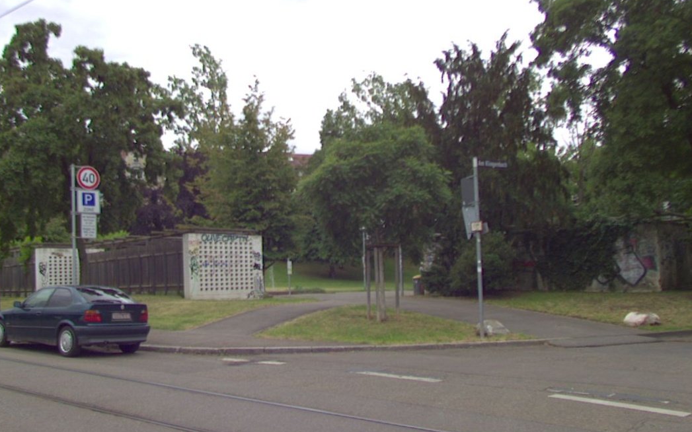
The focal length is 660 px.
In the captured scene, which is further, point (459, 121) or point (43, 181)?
point (459, 121)

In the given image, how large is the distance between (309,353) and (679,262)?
16.9 m

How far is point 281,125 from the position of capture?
37.0 m

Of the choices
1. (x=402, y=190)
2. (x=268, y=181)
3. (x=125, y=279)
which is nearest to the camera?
(x=402, y=190)

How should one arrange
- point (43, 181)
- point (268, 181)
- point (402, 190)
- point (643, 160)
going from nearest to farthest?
1. point (402, 190)
2. point (43, 181)
3. point (643, 160)
4. point (268, 181)

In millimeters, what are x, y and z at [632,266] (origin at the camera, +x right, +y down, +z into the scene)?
(9662, 1701, 23693)

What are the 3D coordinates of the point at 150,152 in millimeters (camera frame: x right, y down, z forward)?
(-6099, -1919, 20071)

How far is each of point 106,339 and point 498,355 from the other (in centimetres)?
750

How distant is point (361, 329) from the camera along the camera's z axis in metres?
15.9

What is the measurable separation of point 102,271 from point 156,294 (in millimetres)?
4733

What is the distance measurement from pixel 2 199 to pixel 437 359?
15.6 m

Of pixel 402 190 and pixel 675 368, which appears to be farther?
pixel 402 190

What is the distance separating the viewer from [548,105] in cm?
2151

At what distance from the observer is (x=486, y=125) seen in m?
25.2

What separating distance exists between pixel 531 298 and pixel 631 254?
145 inches

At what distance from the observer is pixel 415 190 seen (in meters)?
15.4

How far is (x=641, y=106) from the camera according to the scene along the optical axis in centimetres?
1930

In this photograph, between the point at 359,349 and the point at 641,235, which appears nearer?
the point at 359,349

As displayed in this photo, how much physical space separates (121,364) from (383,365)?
517 cm

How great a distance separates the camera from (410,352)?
12883 mm

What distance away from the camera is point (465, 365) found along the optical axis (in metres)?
11.4

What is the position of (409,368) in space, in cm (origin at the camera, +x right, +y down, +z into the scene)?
(106, 252, 1129)

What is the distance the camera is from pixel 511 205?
77.3ft
